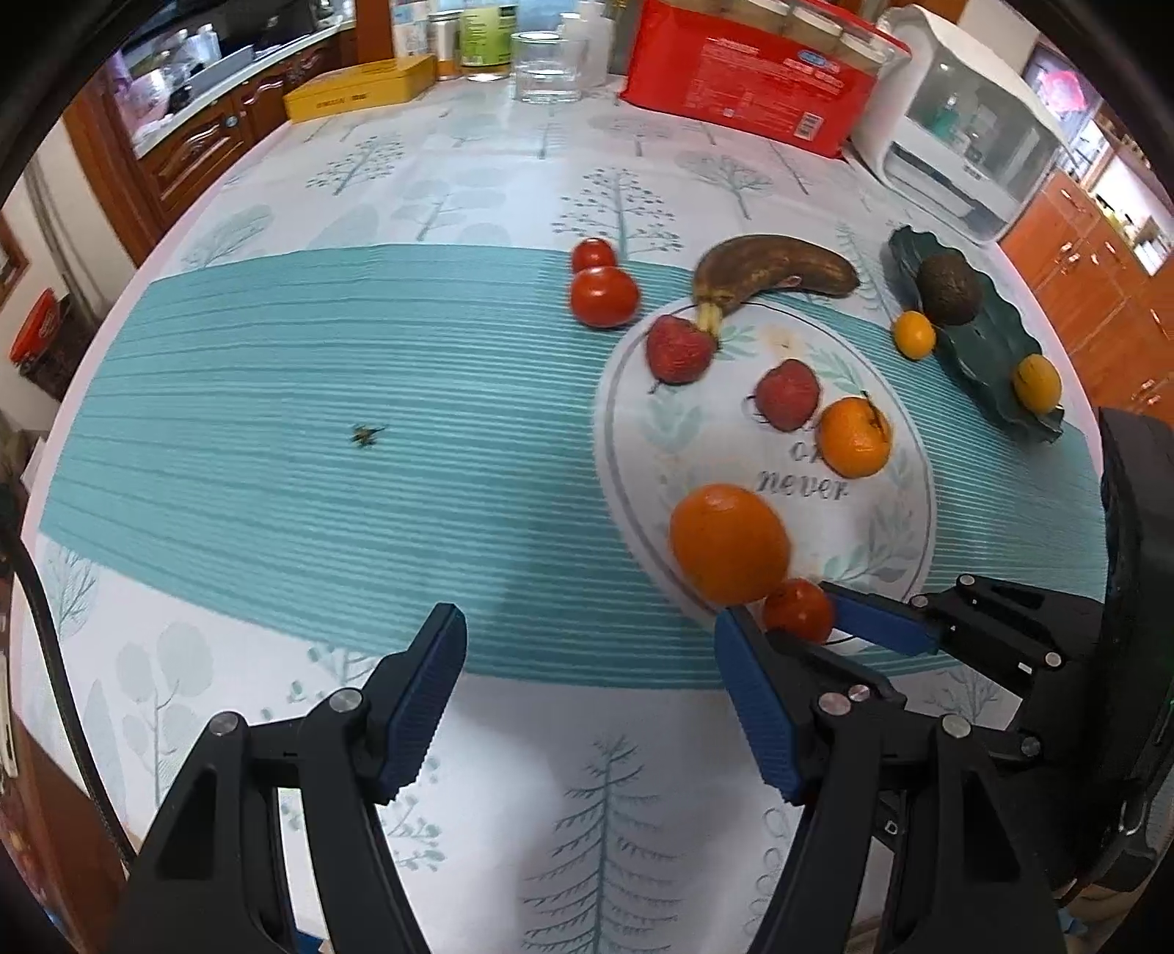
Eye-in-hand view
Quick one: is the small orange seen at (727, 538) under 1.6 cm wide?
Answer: no
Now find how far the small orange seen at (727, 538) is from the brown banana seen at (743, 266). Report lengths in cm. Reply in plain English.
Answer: Straight-line distance, the brown banana seen at (743, 266) to the small orange seen at (727, 538): 16.1 cm.
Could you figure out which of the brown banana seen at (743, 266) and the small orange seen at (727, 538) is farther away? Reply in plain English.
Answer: Comparing how far the brown banana seen at (743, 266) and the small orange seen at (727, 538) are from the camera, the farther is the brown banana.
